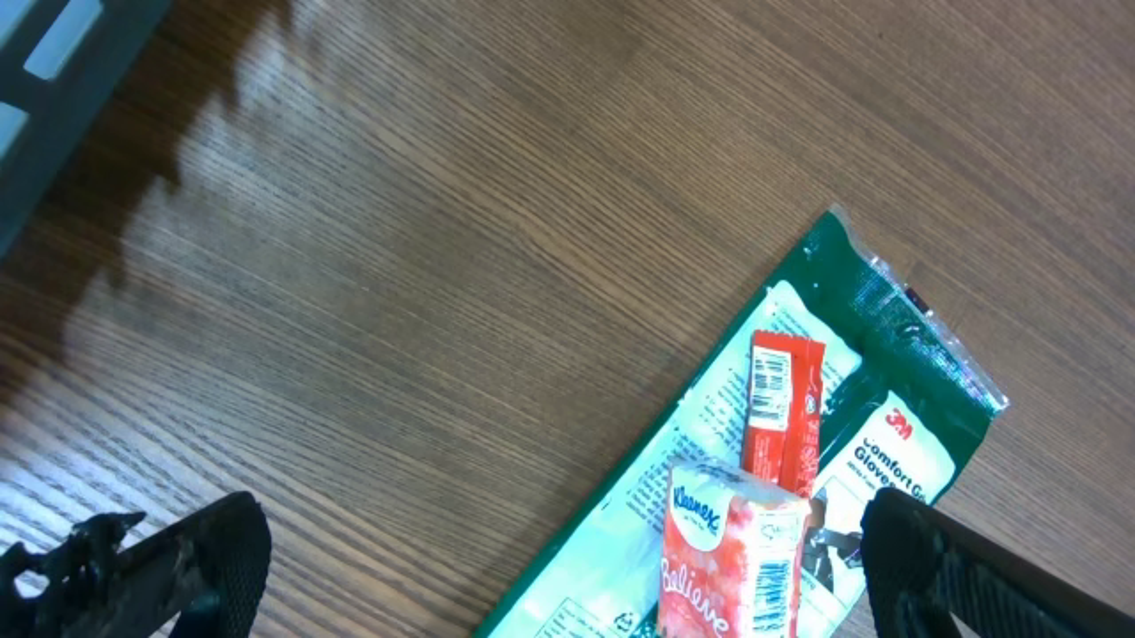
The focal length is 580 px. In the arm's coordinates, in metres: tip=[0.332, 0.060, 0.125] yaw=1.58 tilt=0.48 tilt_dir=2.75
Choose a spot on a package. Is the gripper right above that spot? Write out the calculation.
Package: pixel (735, 516)
Going straight down, the gripper lands at: (498, 400)
Offset right in the picture: about 0.074 m
Offset up in the picture: about -0.032 m
Picture right, in the arm's axes = (cos(yaw), sin(yaw)) = (cos(1.58), sin(1.58)) = (-0.009, 1.000)
Picture up, in the arm's axes = (-sin(yaw), cos(yaw)) = (-1.000, -0.009)
Move = offset right * picture right + offset up * picture up = 0.074 * (-0.009, 1.000) + (-0.032) * (-1.000, -0.009) = (0.031, 0.074) m
New position = tip + move = (0.332, 0.060) + (0.031, 0.074) = (0.363, 0.134) m
Distance to move = sqrt(0.031^2 + 0.074^2) = 0.080 m
Lined up (within 0.02 m)? 0.080 >= 0.02, so no
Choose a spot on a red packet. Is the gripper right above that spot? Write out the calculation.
Red packet: pixel (786, 387)
Going straight down, the gripper lands at: (498, 400)
Offset right in the picture: about 0.113 m
Offset up in the picture: about 0.006 m
Picture right, in the arm's axes = (cos(yaw), sin(yaw)) = (cos(1.58), sin(1.58)) = (-0.009, 1.000)
Picture up, in the arm's axes = (-sin(yaw), cos(yaw)) = (-1.000, -0.009)
Move = offset right * picture right + offset up * picture up = 0.113 * (-0.009, 1.000) + 0.006 * (-1.000, -0.009) = (-0.007, 0.113) m
New position = tip + move = (0.332, 0.060) + (-0.007, 0.113) = (0.325, 0.173) m
Distance to move = sqrt((-0.007)^2 + 0.113^2) = 0.113 m
Lined up (within 0.02 m)? 0.113 >= 0.02, so no
